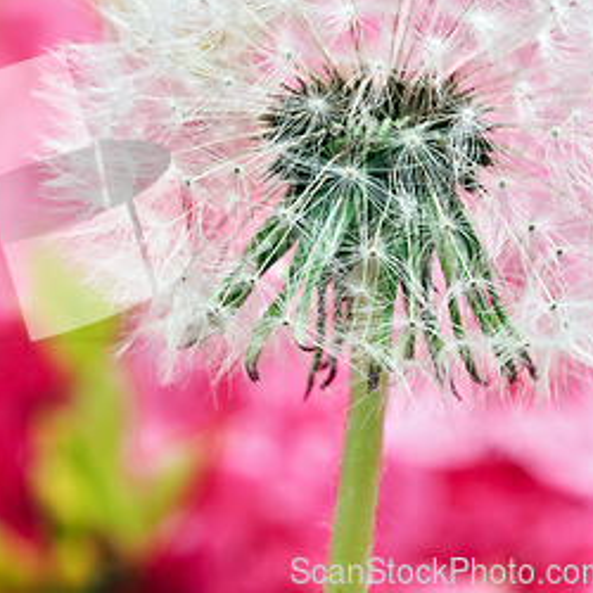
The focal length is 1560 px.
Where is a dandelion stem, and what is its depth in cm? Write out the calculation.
Location: (356, 482)
Opposite edges: (347, 591), (364, 354)
Size in pixels = √((364 − 347)² + (591 − 354)²) = 238 px
True size ≈ 1.6 cm
Depth = focal length × true size / size in pixels = 1560 × 1.6 / 238 = 10.5 cm
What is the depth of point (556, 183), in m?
0.116
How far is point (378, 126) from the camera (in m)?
0.109
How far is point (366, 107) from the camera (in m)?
0.110
